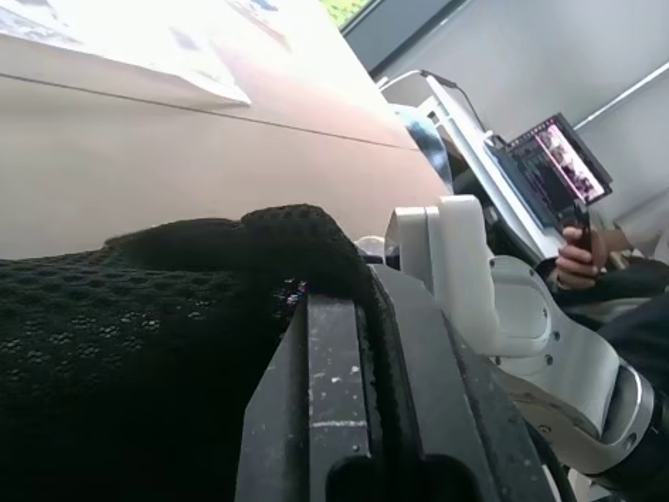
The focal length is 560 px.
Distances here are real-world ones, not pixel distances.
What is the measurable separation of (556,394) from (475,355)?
18.1cm

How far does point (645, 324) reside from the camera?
0.937 m

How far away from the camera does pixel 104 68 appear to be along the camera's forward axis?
0.273 m

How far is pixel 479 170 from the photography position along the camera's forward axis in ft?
4.608

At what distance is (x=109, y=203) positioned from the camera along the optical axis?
9.21 inches

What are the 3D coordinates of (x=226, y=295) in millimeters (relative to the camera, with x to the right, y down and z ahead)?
(-19, 8, 96)

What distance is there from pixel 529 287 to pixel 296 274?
0.540 feet

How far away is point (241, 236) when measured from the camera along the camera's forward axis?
0.097m

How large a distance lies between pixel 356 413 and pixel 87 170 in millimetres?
208

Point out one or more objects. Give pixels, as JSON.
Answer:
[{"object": "black mesh drawstring pouch", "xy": [48, 396]}]

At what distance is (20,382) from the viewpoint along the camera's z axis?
9.4cm

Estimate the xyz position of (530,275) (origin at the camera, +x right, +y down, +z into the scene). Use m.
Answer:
(0.080, 0.010, 0.233)

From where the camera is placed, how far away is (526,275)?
231 mm

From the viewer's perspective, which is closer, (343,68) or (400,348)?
(400,348)

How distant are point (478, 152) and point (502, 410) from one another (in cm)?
142.5

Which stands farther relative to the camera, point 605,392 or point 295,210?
point 605,392

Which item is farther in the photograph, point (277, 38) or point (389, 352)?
point (277, 38)

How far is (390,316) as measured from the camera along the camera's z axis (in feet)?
0.258
